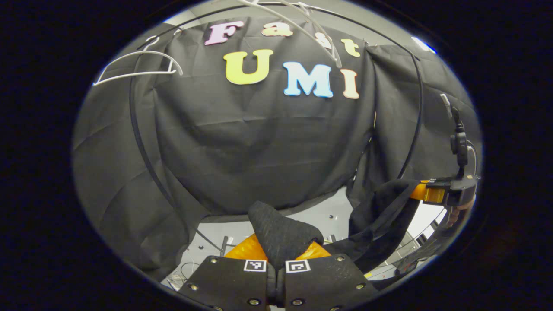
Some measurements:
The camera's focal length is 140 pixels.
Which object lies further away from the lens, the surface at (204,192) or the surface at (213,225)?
The surface at (213,225)

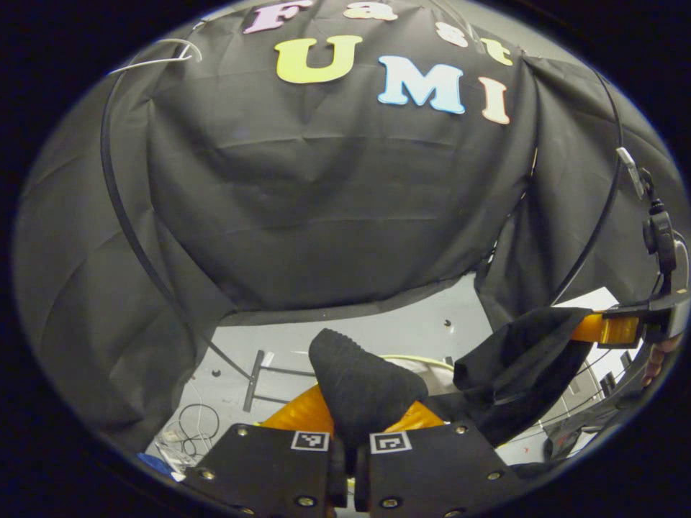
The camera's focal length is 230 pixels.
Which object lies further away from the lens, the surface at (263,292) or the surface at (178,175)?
The surface at (263,292)

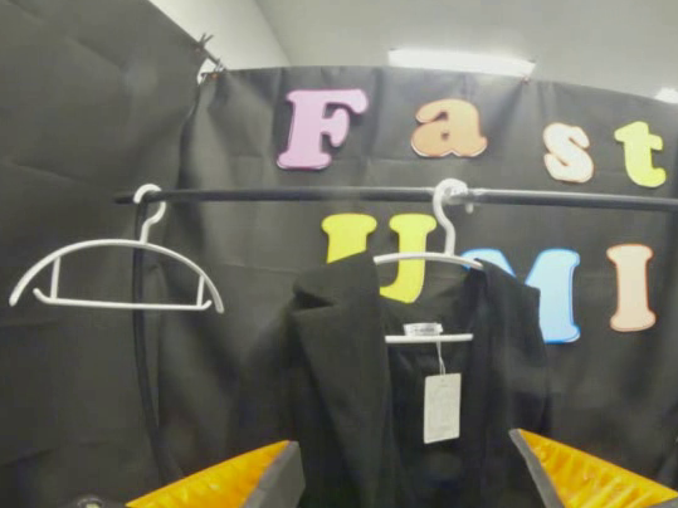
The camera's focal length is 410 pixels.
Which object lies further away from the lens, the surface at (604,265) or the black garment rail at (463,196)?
The surface at (604,265)

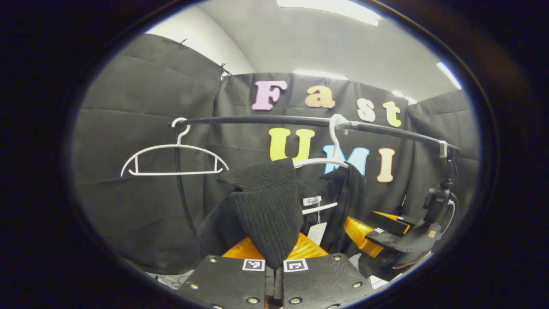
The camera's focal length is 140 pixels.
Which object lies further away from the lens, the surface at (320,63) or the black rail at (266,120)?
The surface at (320,63)

